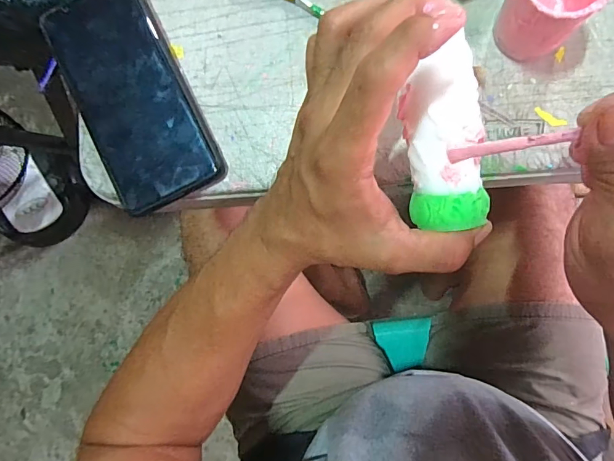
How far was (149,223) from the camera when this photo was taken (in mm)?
1109

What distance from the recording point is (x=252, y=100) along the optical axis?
0.963 feet

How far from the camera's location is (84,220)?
3.736 feet

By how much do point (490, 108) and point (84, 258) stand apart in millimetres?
1122

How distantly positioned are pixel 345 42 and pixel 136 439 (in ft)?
0.98

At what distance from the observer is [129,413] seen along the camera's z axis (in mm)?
310

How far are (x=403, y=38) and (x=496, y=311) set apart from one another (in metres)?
0.40

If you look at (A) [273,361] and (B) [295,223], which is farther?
(A) [273,361]

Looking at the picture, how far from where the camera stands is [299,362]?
0.51m

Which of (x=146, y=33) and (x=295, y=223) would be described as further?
(x=146, y=33)

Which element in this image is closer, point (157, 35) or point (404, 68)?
point (404, 68)

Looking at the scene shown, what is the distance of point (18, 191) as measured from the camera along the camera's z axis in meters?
1.00

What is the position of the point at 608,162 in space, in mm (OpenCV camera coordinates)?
(115, -26, 145)

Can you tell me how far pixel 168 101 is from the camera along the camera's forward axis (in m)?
0.29

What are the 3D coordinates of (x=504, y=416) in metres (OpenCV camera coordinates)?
(0.166, 0.155, 0.336)

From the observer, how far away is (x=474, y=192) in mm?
209

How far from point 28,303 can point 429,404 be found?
45.80 inches

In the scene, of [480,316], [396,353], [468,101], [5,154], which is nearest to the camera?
[468,101]

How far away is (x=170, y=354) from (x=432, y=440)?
206 mm

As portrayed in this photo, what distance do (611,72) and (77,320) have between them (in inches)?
49.32

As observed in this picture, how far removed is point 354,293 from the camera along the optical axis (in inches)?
34.90

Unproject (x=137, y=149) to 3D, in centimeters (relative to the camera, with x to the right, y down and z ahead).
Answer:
(-11.7, -5.7, 29.6)

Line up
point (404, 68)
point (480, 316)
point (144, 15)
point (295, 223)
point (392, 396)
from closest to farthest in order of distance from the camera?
point (404, 68), point (295, 223), point (144, 15), point (392, 396), point (480, 316)
